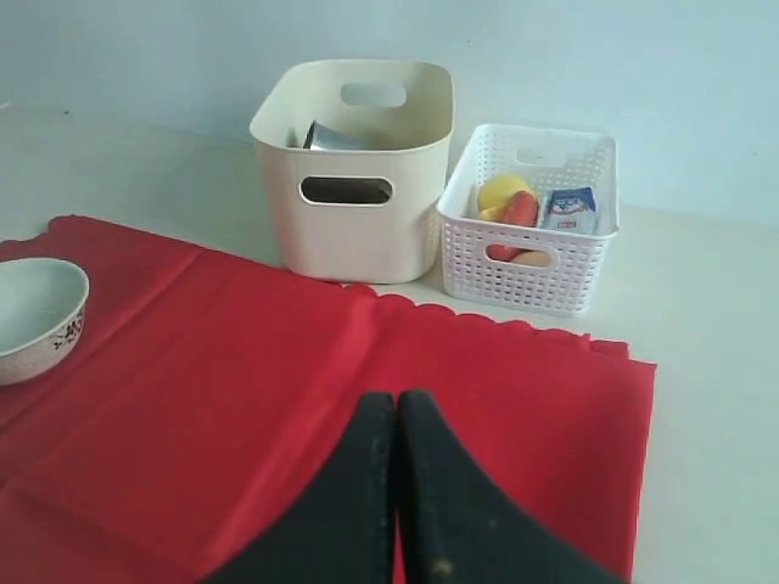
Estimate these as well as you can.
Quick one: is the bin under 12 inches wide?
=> yes
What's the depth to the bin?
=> about 20.1 inches
